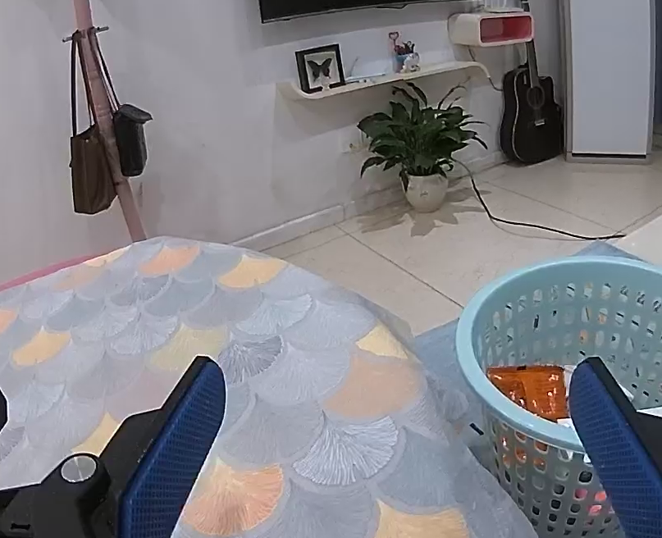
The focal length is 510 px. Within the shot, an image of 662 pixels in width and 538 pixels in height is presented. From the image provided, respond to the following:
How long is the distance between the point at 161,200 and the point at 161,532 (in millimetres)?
1856

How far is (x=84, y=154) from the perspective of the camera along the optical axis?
1333mm

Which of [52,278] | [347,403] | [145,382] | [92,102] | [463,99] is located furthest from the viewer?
[463,99]

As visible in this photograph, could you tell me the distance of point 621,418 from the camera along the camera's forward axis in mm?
80

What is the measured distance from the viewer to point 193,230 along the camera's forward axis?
1.902 m

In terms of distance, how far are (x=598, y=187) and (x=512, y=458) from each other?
2.100m

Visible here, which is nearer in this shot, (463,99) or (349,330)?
(349,330)

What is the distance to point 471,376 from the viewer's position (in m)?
0.372

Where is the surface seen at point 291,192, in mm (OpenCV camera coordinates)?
(-162, -309, 2035)

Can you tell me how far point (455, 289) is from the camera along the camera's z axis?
5.291 feet

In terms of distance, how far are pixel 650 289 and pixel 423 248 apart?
1.427 m

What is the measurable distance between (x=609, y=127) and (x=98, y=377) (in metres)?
2.623

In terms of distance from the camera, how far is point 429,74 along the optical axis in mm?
1984

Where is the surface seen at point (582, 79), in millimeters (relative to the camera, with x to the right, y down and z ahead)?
(1239, -947, 2177)

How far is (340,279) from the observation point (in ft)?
5.852

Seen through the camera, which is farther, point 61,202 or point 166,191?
point 166,191

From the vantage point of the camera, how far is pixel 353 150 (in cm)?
209.6

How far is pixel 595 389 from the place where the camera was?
92mm

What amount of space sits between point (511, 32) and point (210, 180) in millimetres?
1522

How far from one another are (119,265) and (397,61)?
6.108ft

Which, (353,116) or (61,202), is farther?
(353,116)

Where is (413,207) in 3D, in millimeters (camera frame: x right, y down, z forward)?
(350, -265, 2135)

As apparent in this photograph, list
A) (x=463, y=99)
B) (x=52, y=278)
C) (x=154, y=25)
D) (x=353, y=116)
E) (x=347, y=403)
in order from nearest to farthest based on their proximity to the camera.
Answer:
(x=347, y=403) < (x=52, y=278) < (x=154, y=25) < (x=353, y=116) < (x=463, y=99)
